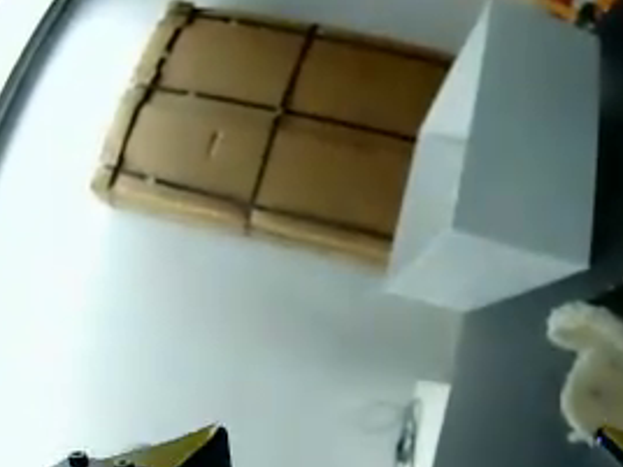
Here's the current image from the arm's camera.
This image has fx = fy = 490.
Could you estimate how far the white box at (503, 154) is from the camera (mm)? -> Looks like 427 mm.
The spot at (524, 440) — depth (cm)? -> 43.8 cm, roughly.
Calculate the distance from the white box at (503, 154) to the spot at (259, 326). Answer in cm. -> Straight line: 124.9 cm.
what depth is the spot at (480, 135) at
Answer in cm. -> Maybe 43.0 cm.
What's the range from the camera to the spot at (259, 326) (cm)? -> The depth is 156.8 cm.
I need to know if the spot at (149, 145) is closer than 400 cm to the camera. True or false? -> true
